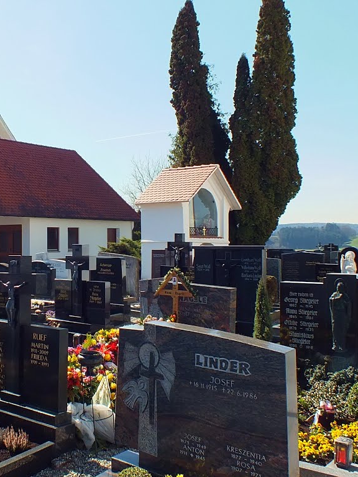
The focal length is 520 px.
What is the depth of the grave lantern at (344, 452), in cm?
462.1
